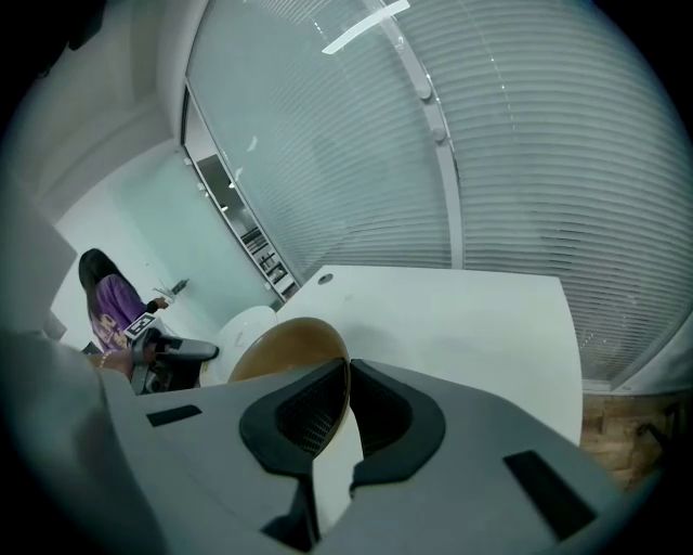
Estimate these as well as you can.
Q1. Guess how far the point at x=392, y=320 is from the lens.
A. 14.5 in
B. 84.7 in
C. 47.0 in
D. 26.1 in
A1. A

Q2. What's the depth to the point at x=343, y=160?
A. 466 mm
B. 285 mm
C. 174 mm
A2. A

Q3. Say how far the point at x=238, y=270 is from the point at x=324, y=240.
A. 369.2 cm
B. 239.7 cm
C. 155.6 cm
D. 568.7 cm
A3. C

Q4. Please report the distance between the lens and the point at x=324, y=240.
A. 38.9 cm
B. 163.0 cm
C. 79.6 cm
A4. C

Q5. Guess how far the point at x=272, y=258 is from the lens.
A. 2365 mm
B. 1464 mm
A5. A

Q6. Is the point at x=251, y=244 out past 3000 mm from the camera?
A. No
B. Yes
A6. A

